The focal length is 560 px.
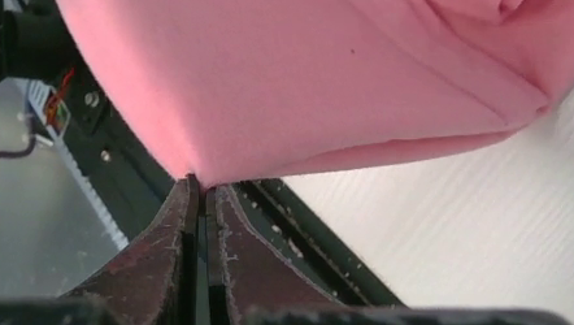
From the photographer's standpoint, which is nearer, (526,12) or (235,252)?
(235,252)

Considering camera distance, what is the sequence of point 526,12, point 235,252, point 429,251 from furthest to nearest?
point 429,251 → point 526,12 → point 235,252

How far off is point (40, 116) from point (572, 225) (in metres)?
0.483

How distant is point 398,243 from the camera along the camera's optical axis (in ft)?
1.018

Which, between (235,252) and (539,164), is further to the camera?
(539,164)

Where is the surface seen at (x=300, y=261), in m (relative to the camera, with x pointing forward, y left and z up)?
(0.351, -0.007, -0.060)

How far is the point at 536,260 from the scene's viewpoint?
0.879ft

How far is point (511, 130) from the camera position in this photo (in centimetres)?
24.7

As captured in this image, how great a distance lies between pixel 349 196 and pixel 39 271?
0.377 metres

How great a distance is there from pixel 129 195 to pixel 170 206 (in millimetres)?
351

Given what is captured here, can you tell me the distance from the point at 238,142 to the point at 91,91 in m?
0.365

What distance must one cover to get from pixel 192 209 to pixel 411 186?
204mm

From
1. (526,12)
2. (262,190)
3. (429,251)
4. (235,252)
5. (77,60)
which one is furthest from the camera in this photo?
(77,60)

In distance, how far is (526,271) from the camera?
27.1 cm

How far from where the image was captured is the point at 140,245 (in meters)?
0.097

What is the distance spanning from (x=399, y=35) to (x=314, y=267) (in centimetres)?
15.2

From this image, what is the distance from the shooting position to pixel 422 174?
30.0 centimetres

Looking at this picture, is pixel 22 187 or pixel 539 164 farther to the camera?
pixel 22 187

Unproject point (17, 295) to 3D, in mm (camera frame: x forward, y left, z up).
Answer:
(586, 290, -144)

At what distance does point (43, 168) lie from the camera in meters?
0.551

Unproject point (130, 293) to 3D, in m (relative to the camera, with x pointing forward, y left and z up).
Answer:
(0.076, 0.021, -0.018)

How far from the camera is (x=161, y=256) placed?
91 millimetres

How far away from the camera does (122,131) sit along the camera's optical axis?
0.462 meters
